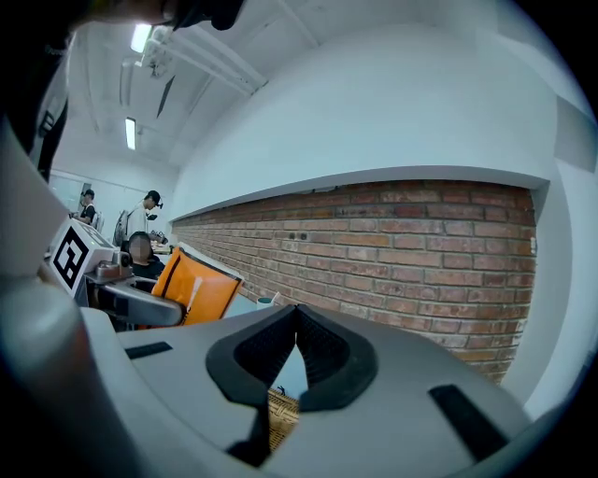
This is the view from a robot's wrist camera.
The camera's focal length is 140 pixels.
**Less than 0.3 meters between the lens and the spot at column 310, row 218?
1. Yes
2. No**
2

**How much distance separates the camera from the spot at column 369, row 291?
1. 1.809 meters
2. 0.939 meters
3. 3.486 meters
4. 0.487 meters**
4

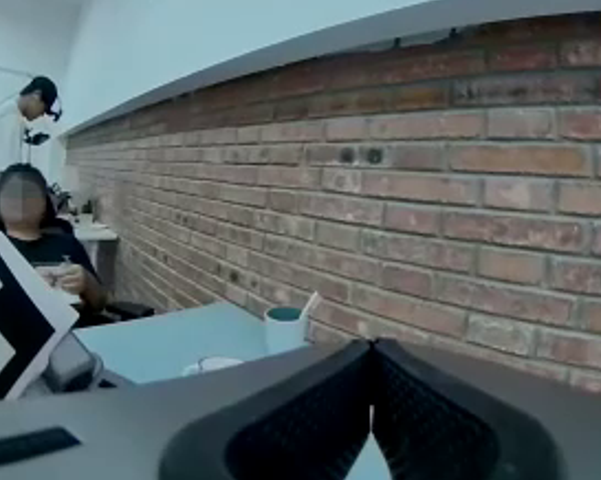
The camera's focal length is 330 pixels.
**Less than 2 meters between the lens and the spot at column 190, row 146?
1. Yes
2. No**
1

**How much distance separates the camera from the spot at column 463, row 236?
1. 0.509 meters
2. 4.138 meters
3. 2.057 meters
4. 1.023 meters**
1

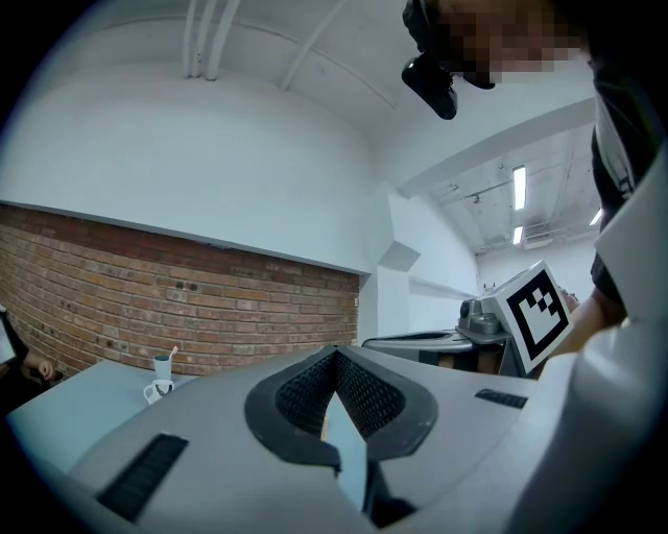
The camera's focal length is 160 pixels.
**Less than 0.13 meters between the lens and the spot at column 358, row 395?
1. No
2. Yes**
2

**How much distance separates the camera from the spot at column 257, row 164?
1. 0.242 meters
2. 0.428 meters
3. 0.756 meters**
3

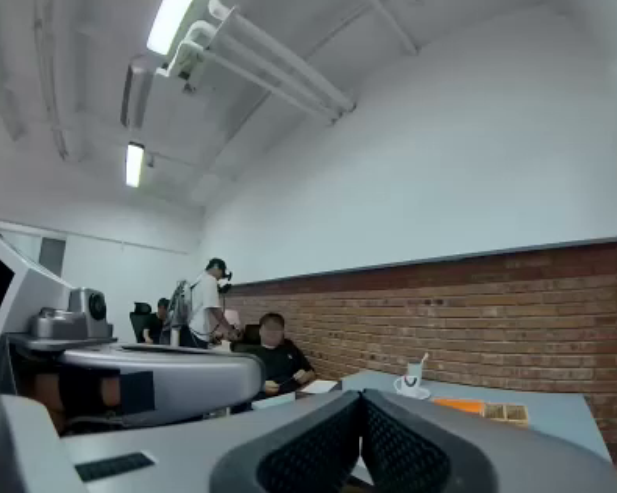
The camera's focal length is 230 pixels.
**Less than 0.99 meters between the lens and the spot at column 288, row 280?
1. Yes
2. No**
2

**How much distance separates the camera from the spot at column 305, row 273?
1. 1.827 meters
2. 4.128 meters
3. 2.746 meters
4. 1.215 meters**
1

